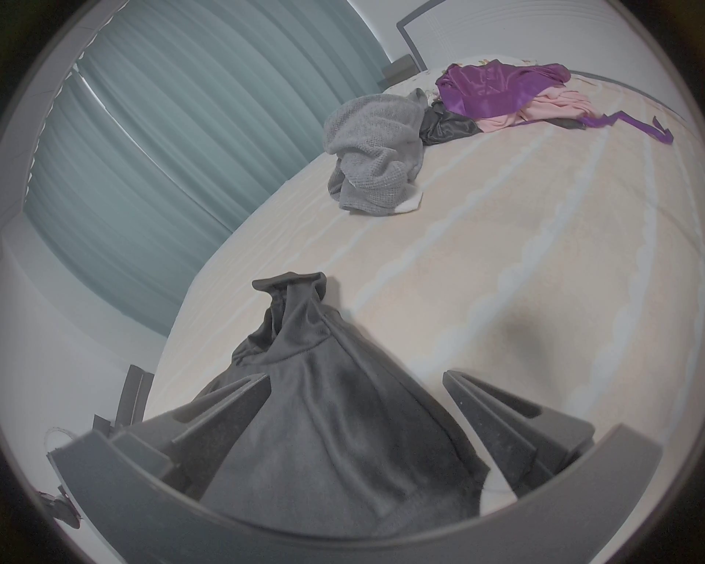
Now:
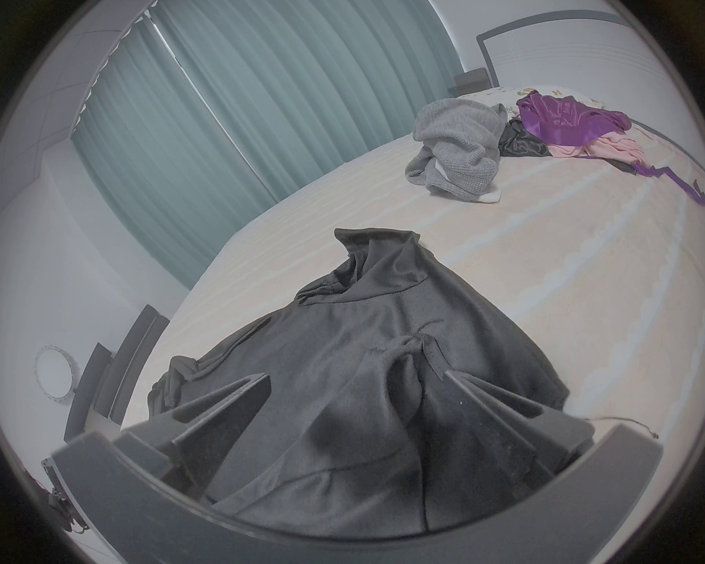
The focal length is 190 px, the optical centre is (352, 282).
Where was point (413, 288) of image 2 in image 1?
[323, 343]
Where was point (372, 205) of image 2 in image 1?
[299, 235]
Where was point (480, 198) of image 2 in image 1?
[397, 209]
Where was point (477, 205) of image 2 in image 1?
[395, 218]
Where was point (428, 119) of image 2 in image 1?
[333, 128]
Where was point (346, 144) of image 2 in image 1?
[286, 160]
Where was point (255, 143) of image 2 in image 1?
[197, 179]
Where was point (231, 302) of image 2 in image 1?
[194, 360]
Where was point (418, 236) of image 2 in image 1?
[325, 278]
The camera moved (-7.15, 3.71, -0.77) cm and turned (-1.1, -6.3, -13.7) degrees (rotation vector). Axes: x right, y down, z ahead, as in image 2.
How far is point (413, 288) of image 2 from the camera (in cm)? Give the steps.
In image 1: (323, 343)
Lens distortion: small
Without the rotation = (323, 343) rotated by (1.1, 6.3, 13.7) degrees = (331, 332)
Parallax in x = 331 - 413 = -82 px
Pixels from centre = 331 - 352 = -21 px
Depth = (focal length · move right - pixels from centre · move ahead) / parallax = (190 · (-7.15) - (-21) · (-0.77)) / (-82) = (-1358.5 - 16.17) / (-82) = -1374.67 / (-82) = 16.8 cm
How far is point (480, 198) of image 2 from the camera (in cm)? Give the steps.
In image 1: (397, 209)
Lens distortion: too large to triangulate
Depth ≈ 19.5 cm
